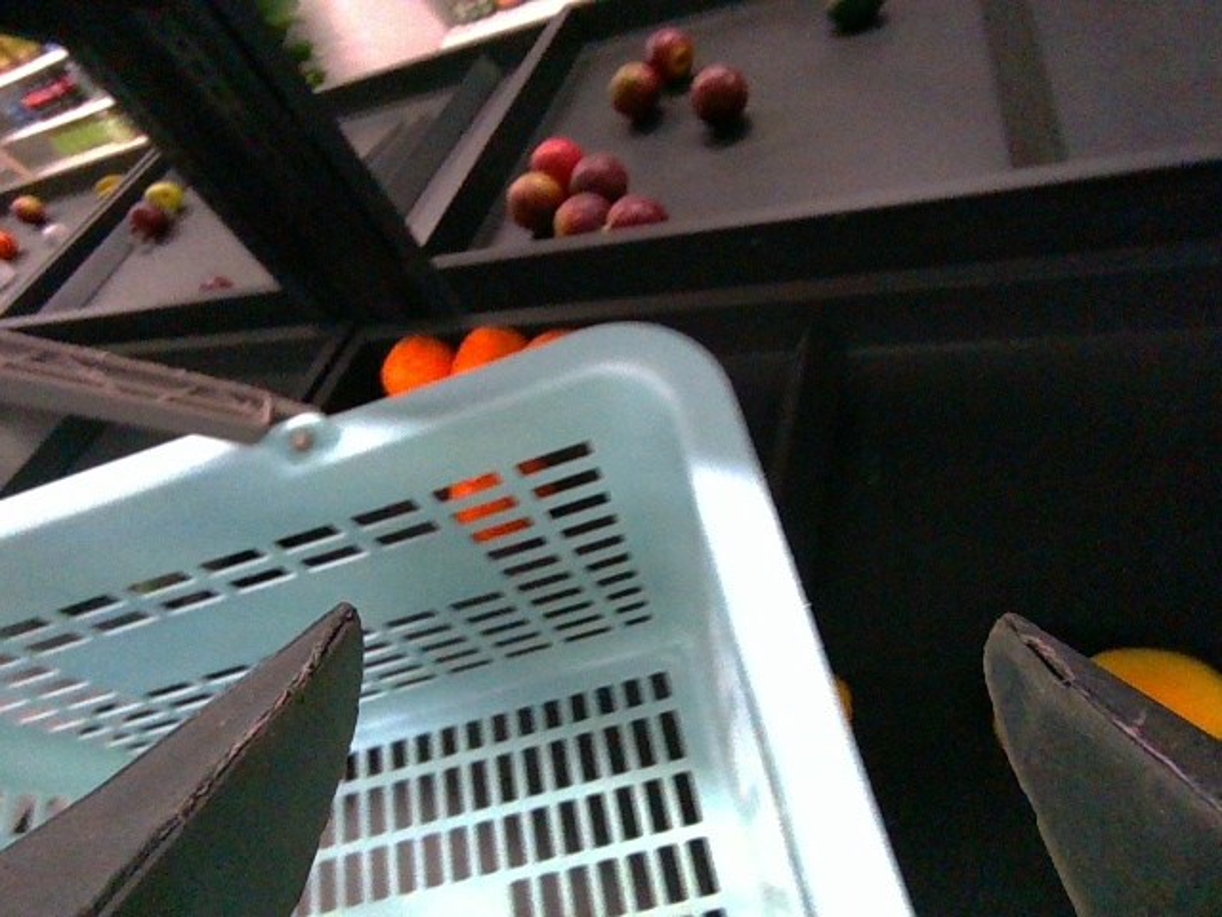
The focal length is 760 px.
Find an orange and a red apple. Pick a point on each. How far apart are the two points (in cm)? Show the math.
Orange: pixel (417, 362), depth ≈ 84.7 cm
Red apple: pixel (558, 153), depth ≈ 103.3 cm
Offset across the image ≈ 34.2 cm
Depth offset = 103.3 - 84.7 = 18.6 cm
Total distance = √(offset across the image² + depth offset²) = √(34.2² + 18.6²) = 38.9 cm
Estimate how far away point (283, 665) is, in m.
0.084
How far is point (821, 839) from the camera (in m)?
0.144
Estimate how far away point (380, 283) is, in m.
0.858
